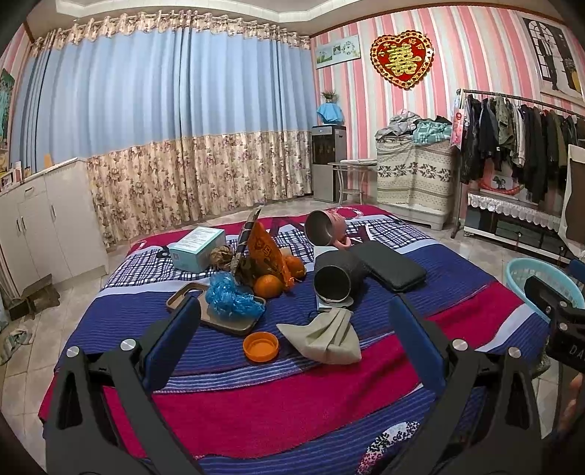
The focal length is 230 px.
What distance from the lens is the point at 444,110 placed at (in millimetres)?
1706

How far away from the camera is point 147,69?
145.9 cm

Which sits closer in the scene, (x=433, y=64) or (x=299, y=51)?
(x=433, y=64)

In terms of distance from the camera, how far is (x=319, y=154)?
2.854 metres

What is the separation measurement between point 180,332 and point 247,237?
244 millimetres

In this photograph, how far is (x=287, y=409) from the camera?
16.4cm

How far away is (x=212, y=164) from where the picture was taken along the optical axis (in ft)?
7.520

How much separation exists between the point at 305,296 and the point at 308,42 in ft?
12.232

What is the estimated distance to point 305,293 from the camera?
33.4cm

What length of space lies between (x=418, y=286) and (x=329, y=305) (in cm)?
15.4

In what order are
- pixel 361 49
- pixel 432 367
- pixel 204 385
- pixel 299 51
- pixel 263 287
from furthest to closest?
pixel 299 51 > pixel 361 49 > pixel 263 287 > pixel 204 385 > pixel 432 367

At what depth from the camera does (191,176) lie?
7.111 feet

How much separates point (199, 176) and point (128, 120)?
1002 millimetres

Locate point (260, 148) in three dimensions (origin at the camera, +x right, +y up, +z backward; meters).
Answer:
(-0.386, 1.065, -2.593)

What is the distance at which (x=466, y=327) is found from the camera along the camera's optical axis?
21.6 centimetres

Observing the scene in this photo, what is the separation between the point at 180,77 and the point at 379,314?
2.588 metres

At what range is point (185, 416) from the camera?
5.84 inches

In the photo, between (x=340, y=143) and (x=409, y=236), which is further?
(x=340, y=143)

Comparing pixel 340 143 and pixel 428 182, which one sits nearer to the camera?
pixel 428 182

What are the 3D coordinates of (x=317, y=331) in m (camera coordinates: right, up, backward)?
(0.025, -0.095, -0.219)

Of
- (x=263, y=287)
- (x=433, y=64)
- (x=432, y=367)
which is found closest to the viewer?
(x=432, y=367)

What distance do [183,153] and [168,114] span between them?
1.508ft

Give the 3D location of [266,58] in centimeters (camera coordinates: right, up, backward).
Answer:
(-32.8, 225.1, -223.0)
